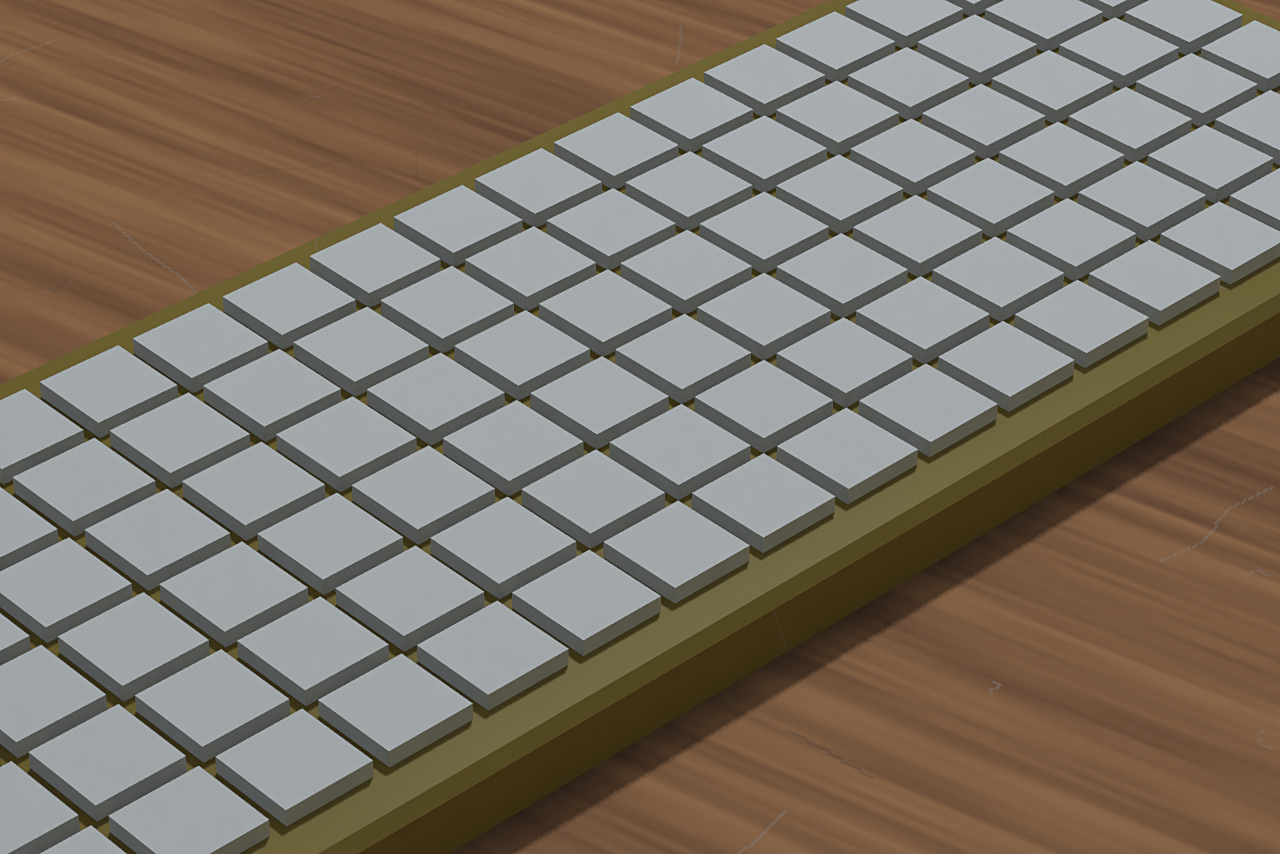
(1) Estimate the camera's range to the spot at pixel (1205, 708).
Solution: 577 millimeters
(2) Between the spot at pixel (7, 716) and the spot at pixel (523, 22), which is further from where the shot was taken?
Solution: The spot at pixel (523, 22)
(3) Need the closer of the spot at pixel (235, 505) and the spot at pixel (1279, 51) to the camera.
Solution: The spot at pixel (235, 505)
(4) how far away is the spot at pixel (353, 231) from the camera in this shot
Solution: 661 millimeters
